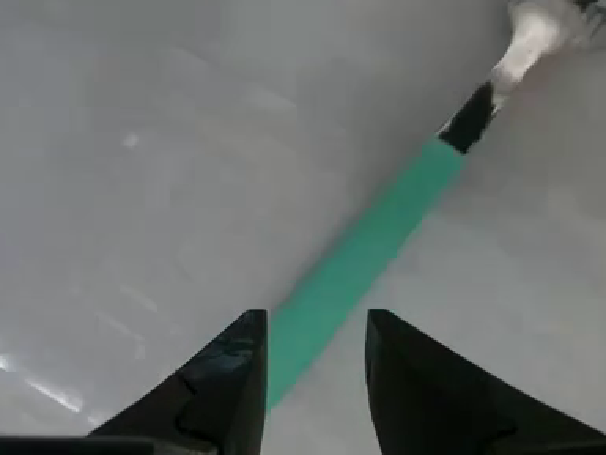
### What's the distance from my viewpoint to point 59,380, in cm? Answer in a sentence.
Point 59,380 has a depth from the camera of 21.0 centimeters.

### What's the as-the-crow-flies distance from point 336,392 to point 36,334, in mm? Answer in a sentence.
The straight-line distance between point 336,392 and point 36,334 is 126 millimeters.

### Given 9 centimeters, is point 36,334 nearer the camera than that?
nope

